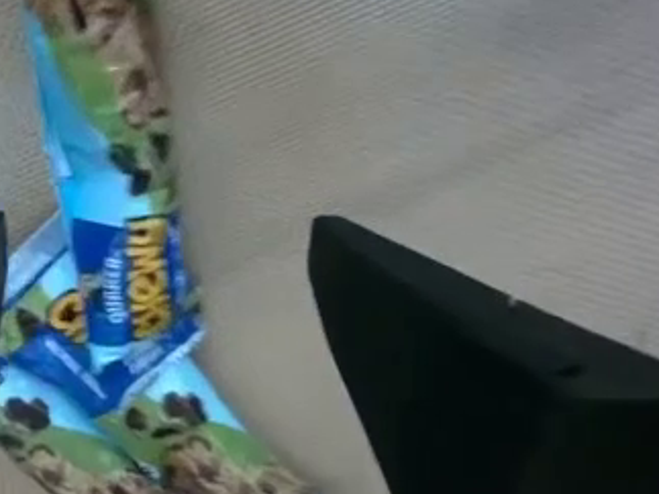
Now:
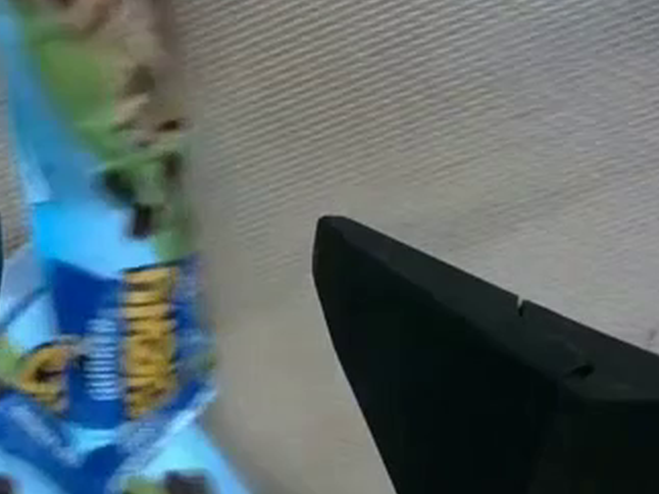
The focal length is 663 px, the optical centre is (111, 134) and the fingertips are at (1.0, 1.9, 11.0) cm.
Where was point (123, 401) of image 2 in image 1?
[130, 323]
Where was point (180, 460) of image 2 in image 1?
[176, 384]
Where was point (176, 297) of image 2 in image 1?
[166, 242]
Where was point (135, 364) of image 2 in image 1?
[138, 293]
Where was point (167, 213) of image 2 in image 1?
[156, 177]
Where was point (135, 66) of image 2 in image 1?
[131, 70]
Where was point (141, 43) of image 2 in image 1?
[135, 53]
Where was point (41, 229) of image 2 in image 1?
[66, 198]
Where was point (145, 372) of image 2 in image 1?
[145, 300]
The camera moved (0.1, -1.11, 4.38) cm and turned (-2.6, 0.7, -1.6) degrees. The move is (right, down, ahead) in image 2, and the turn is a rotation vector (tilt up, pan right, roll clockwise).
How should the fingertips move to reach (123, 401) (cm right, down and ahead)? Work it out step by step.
Match in image 1: (130, 323)
Lens distortion: small
Without the rotation = (130, 323) rotated by (2.6, -0.7, 1.6) degrees = (117, 291)
Disparity in y = 291 - 401 = -110 px
Pixels from centre = 291 - 134 = 157 px
Depth = (focal length * move down - pixels from centre * move ahead) / disparity = (663 * (-1.11) - 157 * 4.38) / (-110) = (-735.93 - 687.66) / (-110) = -1423.59 / (-110) = 12.9 cm
Right of the camera = (x - centre x) * depth / focal length = (123 - 111) * 12.9 / 663 = 0.2 cm
Down from the camera = (y - centre y) * depth / focal length = (401 - 134) * 12.9 / 663 = 5.2 cm
From the fingertips = (right, down, depth) - fingertips = (0.2, 5.2, 12.9) - (1.0, 1.9, 11.0) = (-0.8, 3.3, 1.9) cm
Between the fingers? no
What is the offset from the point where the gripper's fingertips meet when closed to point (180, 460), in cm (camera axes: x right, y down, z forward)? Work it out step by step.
Match in image 1: (176, 384)
Lens distortion: small
Without the rotation = (176, 384) rotated by (2.6, -0.7, 1.6) degrees = (160, 352)
Disparity in y = 352 - 460 = -108 px
Pixels from centre = 352 - 134 = 218 px
Depth = (focal length * move down - pixels from centre * move ahead) / disparity = (663 * (-1.11) - 218 * 4.38) / (-108) = (-735.93 - 954.84) / (-108) = -1690.77 / (-108) = 15.7 cm
Right of the camera = (x - centre x) * depth / focal length = (180 - 111) * 15.7 / 663 = 1.6 cm
Down from the camera = (y - centre y) * depth / focal length = (460 - 134) * 15.7 / 663 = 7.7 cm
From the fingertips = (right, down, depth) - fingertips = (1.6, 7.7, 15.7) - (1.0, 1.9, 11.0) = (0.6, 5.8, 4.7) cm
Between the fingers? no
